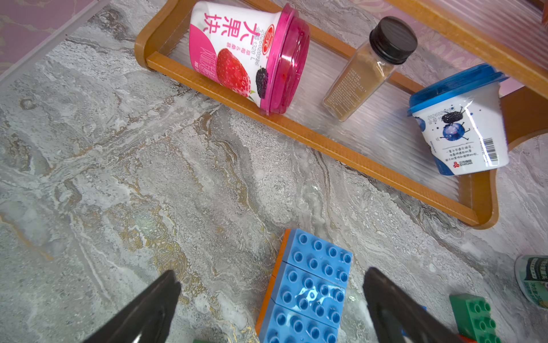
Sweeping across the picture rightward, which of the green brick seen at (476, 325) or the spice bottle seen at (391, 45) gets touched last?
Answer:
The green brick.
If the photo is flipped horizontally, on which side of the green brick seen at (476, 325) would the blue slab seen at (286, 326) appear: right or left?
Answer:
Right.
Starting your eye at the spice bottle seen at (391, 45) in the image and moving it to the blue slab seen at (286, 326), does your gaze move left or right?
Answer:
Left.
